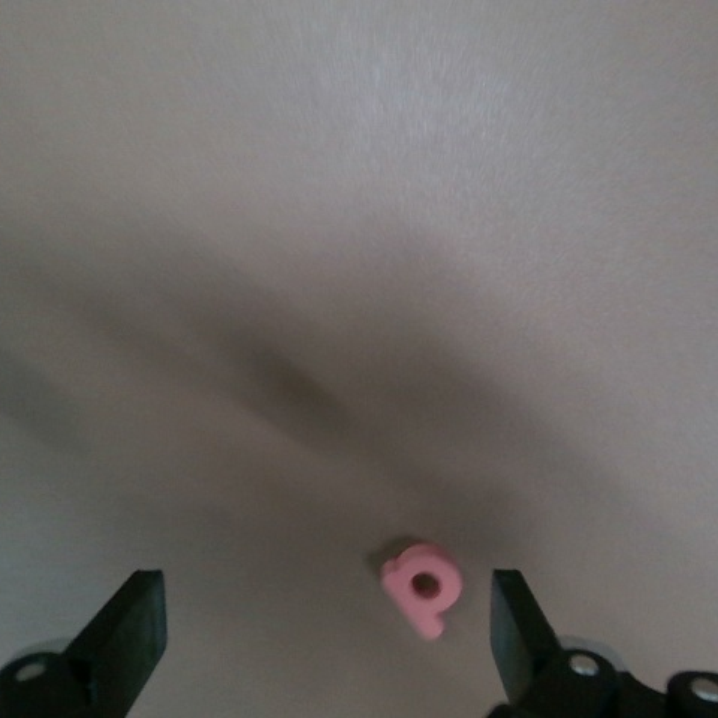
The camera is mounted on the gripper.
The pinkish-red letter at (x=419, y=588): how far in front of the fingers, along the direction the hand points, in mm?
45
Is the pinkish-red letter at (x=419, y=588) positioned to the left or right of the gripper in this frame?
right
